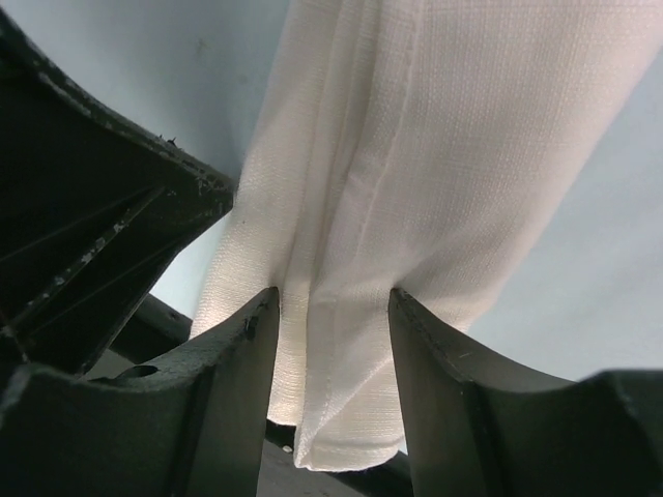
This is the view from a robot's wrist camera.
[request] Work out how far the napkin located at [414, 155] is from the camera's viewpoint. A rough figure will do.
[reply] ~12 centimeters.
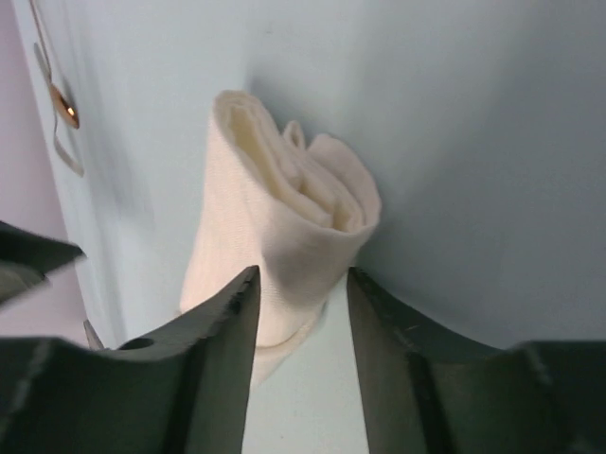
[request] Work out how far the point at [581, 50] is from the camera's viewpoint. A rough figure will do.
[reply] ~9 centimeters.
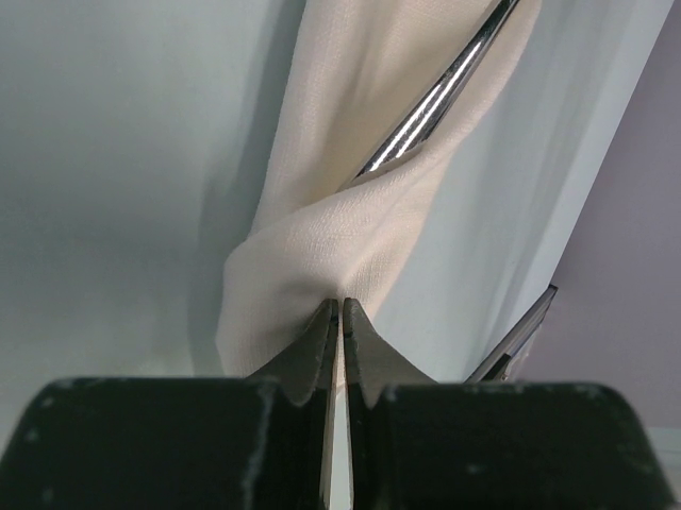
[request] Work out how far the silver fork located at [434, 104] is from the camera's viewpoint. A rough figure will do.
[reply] ~14 centimeters.
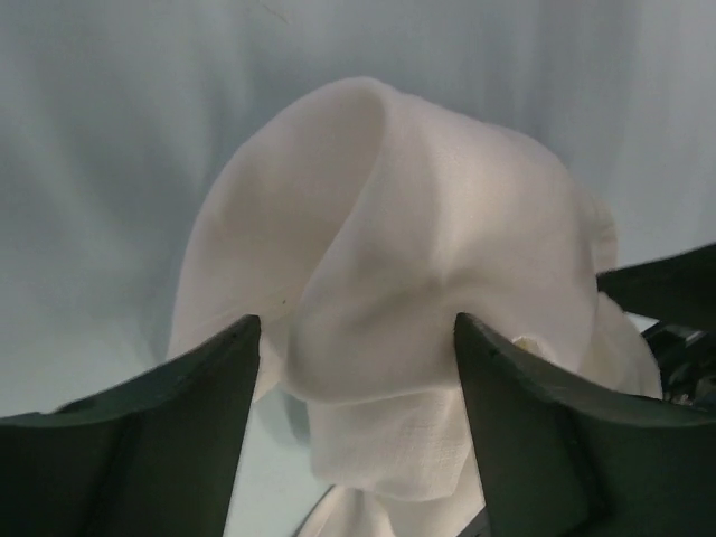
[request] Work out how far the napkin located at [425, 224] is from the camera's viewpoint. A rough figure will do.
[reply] ~13 centimeters.
